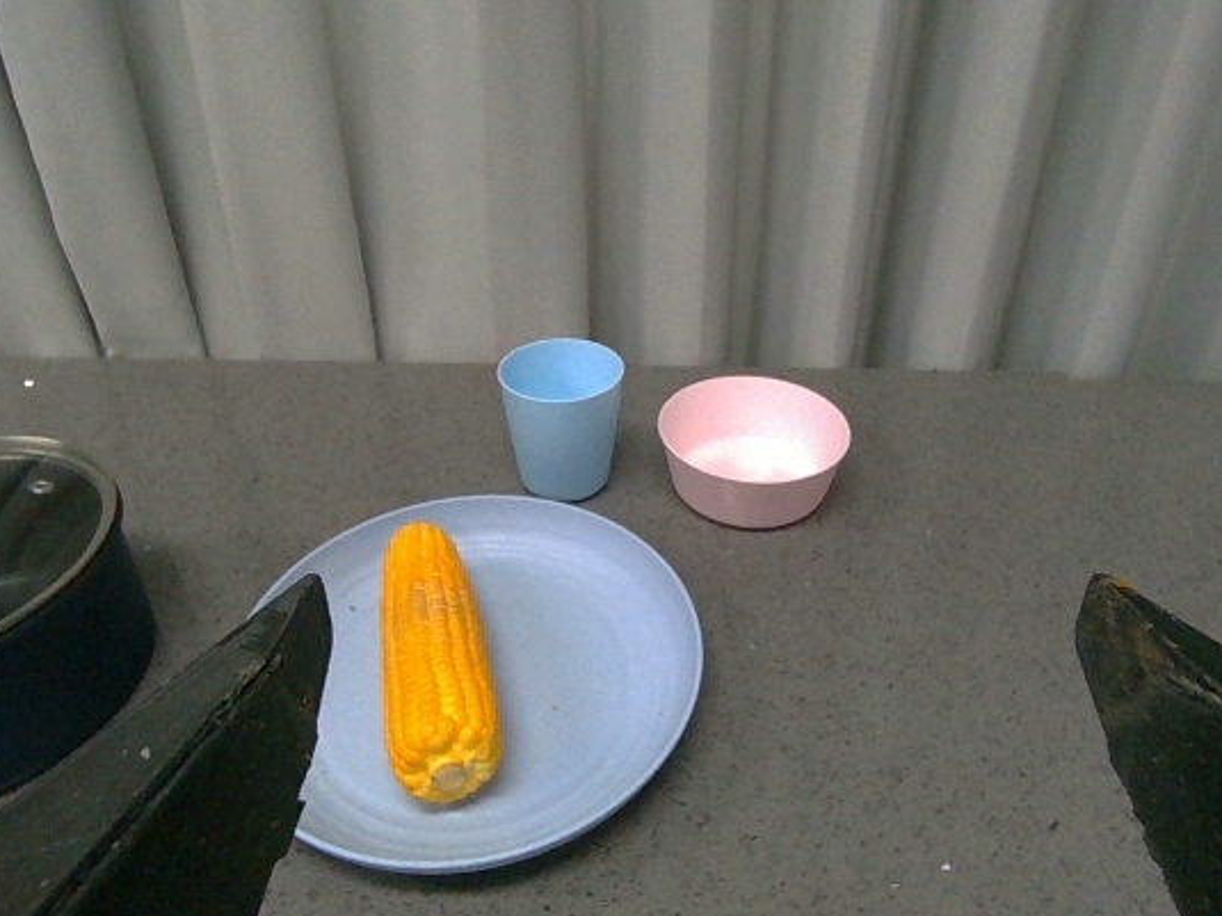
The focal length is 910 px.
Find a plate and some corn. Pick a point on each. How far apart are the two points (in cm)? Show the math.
Plate: at (588, 661), depth: about 45.4 cm
Corn: at (437, 661), depth: about 39.5 cm
Difference across the image: about 6.6 cm
Depth difference = 45.4 - 39.5 = 5.9 cm
Total distance = sqrt(difference across the image^2 + depth difference^2) = sqrt(6.6^2 + 5.9^2) = 8.9 cm
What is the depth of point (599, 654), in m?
0.458
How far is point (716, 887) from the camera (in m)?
0.358
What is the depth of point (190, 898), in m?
0.073
